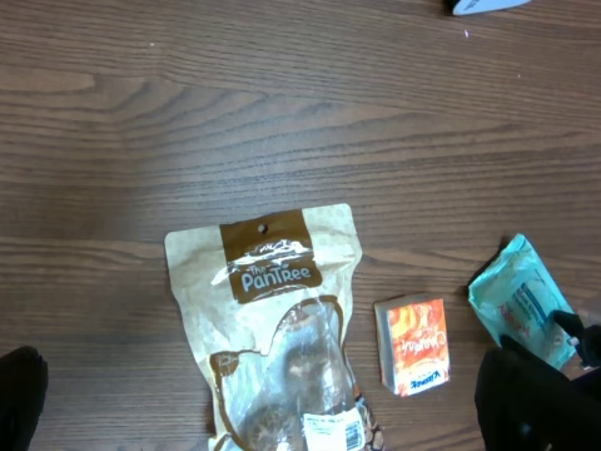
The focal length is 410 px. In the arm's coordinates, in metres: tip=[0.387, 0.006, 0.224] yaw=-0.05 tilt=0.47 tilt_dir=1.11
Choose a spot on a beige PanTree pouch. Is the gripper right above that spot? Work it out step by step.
Beige PanTree pouch: at (259, 269)
Spot straight below the gripper: (195, 261)
Gap right in the picture ≈ 0.047 m
Gap up in the picture ≈ -0.005 m
Picture right, in the arm's axes = (cos(yaw), sin(yaw)) = (cos(-0.05), sin(-0.05)) = (0.999, -0.050)
Picture up, in the arm's axes = (-sin(yaw), cos(yaw)) = (0.050, 0.999)
Move = gap right × picture right + gap up × picture up = 0.047 × (0.999, -0.050) + (-0.005) × (0.050, 0.999) = (0.047, -0.007) m
New position = tip + move = (0.387, 0.006) + (0.047, -0.007) = (0.434, -0.001) m
Distance to move = √(0.047² + (-0.007)²) = 0.048 m
Lined up (within 0.02 m)? 0.048 ≥ 0.02, so no
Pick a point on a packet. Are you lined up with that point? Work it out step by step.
Packet: at (516, 295)
Spot straight below the gripper: (195, 261)
Gap right in the picture ≈ 0.276 m
Gap up in the picture ≈ -0.030 m
Picture right, in the arm's axes = (cos(yaw), sin(yaw)) = (cos(-0.05), sin(-0.05)) = (0.999, -0.050)
Picture up, in the arm's axes = (-sin(yaw), cos(yaw)) = (0.050, 0.999)
Move = gap right × picture right + gap up × picture up = 0.276 × (0.999, -0.050) + (-0.030) × (0.050, 0.999) = (0.274, -0.044) m
New position = tip + move = (0.387, 0.006) + (0.274, -0.044) = (0.661, -0.038) m
Distance to move = √(0.274² + (-0.044)²) = 0.278 m
Lined up (within 0.02 m)? 0.278 ≥ 0.02, so no
